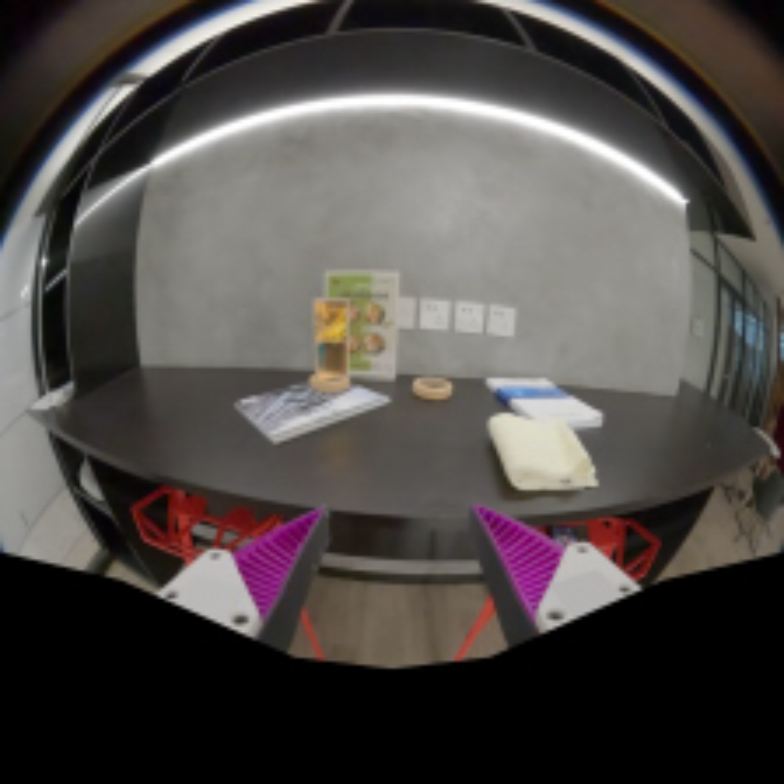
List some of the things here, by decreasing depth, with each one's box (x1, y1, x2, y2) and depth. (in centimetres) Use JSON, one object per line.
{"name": "white wall socket", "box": [420, 298, 452, 329], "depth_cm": 87.0}
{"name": "white wall socket", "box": [399, 298, 416, 329], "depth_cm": 86.8}
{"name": "white wall socket", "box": [455, 301, 486, 332], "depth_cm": 86.7}
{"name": "white wall socket", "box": [486, 304, 518, 336], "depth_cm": 86.5}
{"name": "round wooden coaster", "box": [413, 378, 452, 402], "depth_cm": 75.3}
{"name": "blue and white book", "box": [486, 378, 602, 430], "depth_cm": 74.4}
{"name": "round wooden coaster", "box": [308, 374, 350, 392], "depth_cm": 73.8}
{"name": "wooden display stand", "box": [308, 298, 350, 392], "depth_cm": 69.9}
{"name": "red metal chair", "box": [455, 595, 497, 662], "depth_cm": 66.6}
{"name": "red metal chair", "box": [130, 486, 326, 662], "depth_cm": 65.1}
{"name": "magazine", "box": [234, 385, 388, 444], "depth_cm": 64.0}
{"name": "red metal chair", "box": [560, 518, 662, 581], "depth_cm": 61.6}
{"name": "cream cloth pouch", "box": [486, 413, 598, 490], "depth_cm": 46.8}

